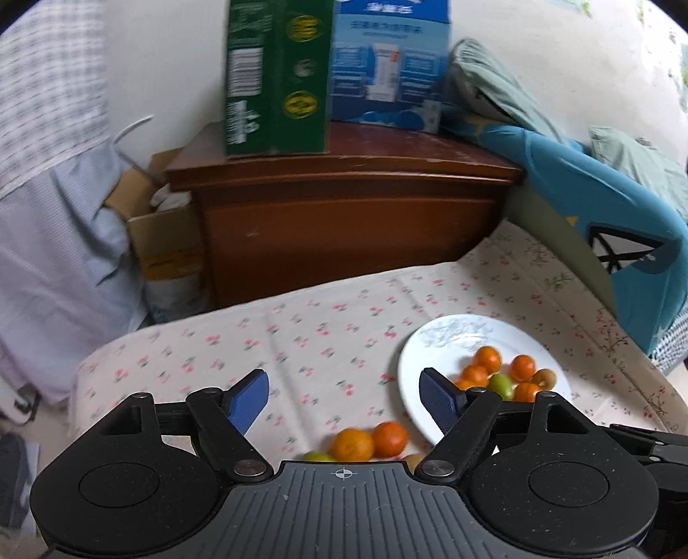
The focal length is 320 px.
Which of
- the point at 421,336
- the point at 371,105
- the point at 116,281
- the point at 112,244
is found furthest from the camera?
the point at 371,105

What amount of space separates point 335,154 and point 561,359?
1.268 feet

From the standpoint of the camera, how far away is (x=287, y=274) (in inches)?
17.61

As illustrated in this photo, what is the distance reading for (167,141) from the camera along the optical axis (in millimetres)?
617

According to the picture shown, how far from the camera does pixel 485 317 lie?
380 millimetres

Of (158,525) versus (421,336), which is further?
(421,336)

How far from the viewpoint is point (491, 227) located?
48.7 centimetres

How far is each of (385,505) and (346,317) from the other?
13.09 inches

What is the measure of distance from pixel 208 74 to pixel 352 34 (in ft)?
1.142

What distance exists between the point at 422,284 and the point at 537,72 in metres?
0.839

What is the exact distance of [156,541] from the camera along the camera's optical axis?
36mm

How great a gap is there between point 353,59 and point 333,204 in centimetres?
34.2

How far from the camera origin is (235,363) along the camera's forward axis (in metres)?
0.316

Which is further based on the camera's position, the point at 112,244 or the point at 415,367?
the point at 112,244

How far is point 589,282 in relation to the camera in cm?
33.1

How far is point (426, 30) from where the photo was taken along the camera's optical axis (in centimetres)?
41.9

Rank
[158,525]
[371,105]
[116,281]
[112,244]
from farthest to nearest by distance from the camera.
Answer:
[371,105] → [116,281] → [112,244] → [158,525]

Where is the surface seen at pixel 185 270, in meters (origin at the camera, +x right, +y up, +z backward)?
(-0.292, 0.050, -0.538)

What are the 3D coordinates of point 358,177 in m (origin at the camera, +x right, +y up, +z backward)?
(0.017, 0.142, -0.363)

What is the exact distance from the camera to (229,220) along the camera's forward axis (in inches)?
14.56

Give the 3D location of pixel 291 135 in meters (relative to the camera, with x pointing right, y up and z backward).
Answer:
(-0.058, 0.177, -0.316)

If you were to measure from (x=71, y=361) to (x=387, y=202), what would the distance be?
604 mm

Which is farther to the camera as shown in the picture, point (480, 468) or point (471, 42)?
point (471, 42)
